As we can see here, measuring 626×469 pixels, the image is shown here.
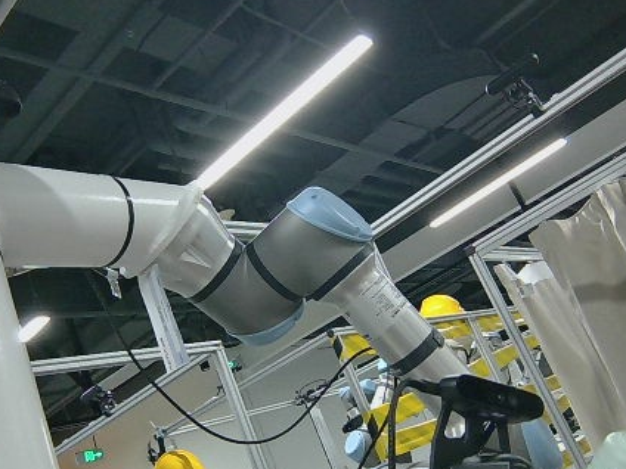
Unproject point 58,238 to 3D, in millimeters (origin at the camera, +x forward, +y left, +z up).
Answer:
(782, 295, -4)

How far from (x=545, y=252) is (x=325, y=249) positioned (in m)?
1.39

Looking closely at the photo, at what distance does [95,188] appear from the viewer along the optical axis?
2.747 feet

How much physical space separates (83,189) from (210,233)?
18.9 cm

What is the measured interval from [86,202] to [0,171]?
103mm

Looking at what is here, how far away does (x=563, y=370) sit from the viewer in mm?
2334

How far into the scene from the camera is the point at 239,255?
0.98m

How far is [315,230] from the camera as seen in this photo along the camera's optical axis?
0.90 metres

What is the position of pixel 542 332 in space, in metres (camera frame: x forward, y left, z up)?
(2.382, -0.796, -0.342)

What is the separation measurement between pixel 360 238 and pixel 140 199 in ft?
0.96

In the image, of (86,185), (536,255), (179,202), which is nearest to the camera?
(86,185)

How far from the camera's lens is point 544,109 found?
1488 millimetres

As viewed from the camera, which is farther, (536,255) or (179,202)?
(536,255)

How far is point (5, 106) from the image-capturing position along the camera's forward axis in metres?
0.61

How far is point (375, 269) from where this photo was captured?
3.010 feet

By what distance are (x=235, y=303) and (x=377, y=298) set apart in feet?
0.66

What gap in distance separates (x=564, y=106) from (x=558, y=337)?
112.1cm

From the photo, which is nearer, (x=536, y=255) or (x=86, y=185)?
(x=86, y=185)

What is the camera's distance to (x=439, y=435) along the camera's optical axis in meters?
0.61

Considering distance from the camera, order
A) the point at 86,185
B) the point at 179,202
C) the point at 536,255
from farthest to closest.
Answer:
the point at 536,255 > the point at 179,202 > the point at 86,185

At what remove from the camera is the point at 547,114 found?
1486mm

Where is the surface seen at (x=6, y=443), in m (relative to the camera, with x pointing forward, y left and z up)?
(0.601, 0.278, -0.190)
